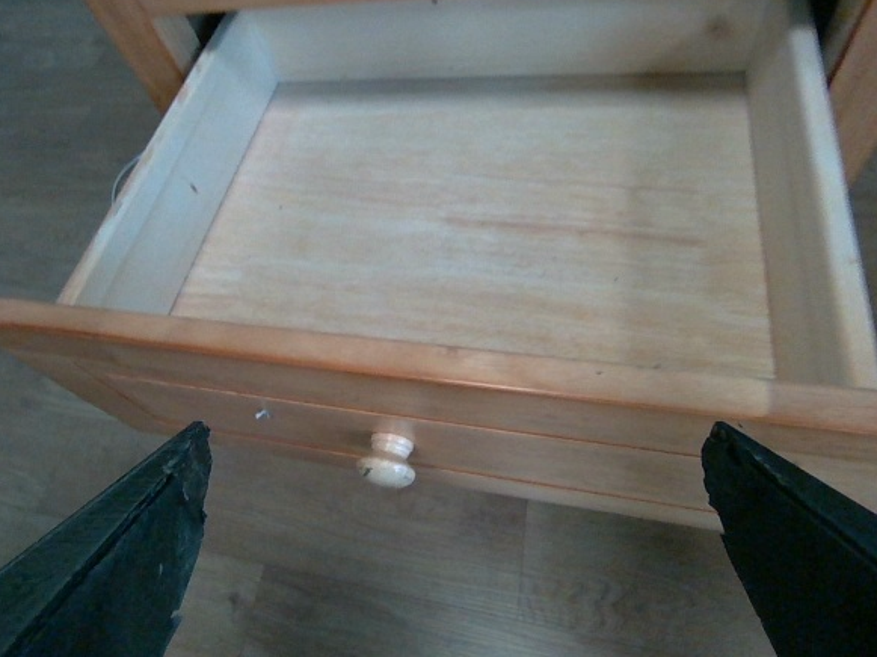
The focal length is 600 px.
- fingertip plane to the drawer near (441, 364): 8.8 cm
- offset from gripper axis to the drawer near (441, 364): 0.7 cm to the right, 4.9 cm down
